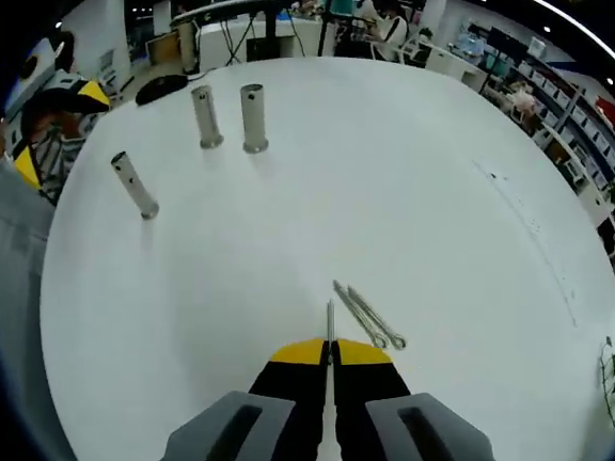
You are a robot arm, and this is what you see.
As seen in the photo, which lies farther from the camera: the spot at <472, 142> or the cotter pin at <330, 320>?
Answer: spot at <472, 142>
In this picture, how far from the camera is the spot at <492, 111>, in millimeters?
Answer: 480
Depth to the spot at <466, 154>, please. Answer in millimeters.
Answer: 257
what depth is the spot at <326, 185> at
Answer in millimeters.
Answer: 189
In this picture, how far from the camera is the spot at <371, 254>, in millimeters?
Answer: 156
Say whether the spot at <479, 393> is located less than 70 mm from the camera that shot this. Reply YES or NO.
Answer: NO.
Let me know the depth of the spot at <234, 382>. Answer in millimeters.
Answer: 103
